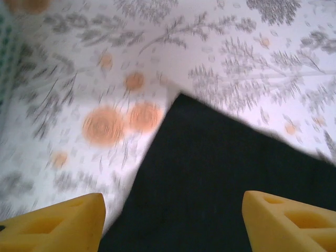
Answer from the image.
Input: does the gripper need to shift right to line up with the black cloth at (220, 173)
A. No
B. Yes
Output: B
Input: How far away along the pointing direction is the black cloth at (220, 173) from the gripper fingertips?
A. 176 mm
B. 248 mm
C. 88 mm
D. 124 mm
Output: C
